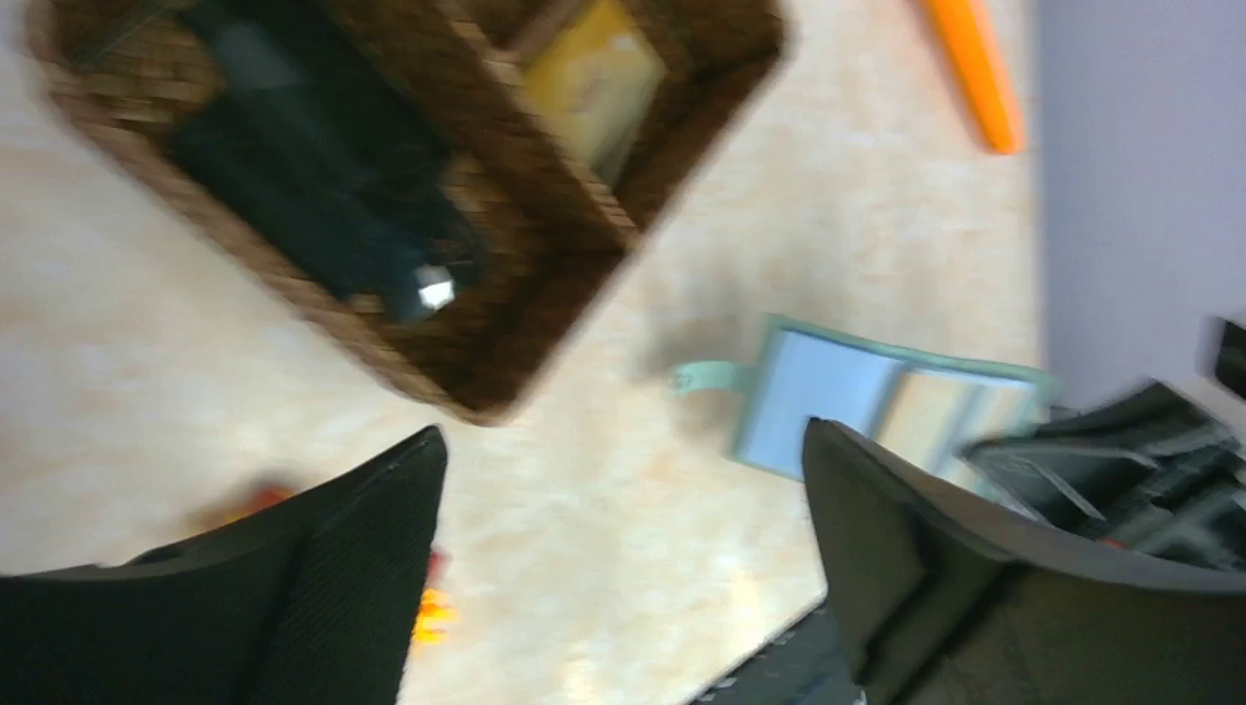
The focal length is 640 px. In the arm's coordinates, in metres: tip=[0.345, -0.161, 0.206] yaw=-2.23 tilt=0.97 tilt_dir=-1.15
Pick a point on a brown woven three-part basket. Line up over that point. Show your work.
Brown woven three-part basket: at (564, 223)
Going straight down, the gripper lands at: (448, 384)
Gap right in the picture ≈ 0.068 m
Gap up in the picture ≈ 0.073 m
Picture right, in the arm's axes = (cos(yaw), sin(yaw)) = (cos(-2.23), sin(-2.23)) = (-0.612, -0.790)
Picture up, in the arm's axes = (-sin(yaw), cos(yaw)) = (0.790, -0.612)
Move = gap right * picture right + gap up * picture up = 0.068 * (-0.612, -0.790) + 0.073 * (0.790, -0.612) = (0.016, -0.098) m
Goal = tip + move = (0.345, -0.161) + (0.016, -0.098) = (0.361, -0.259) m
Length of the move = sqrt(0.016^2 + (-0.098)^2) = 0.099 m
Already lined up (within 0.02 m)? 0.099 >= 0.02, so no
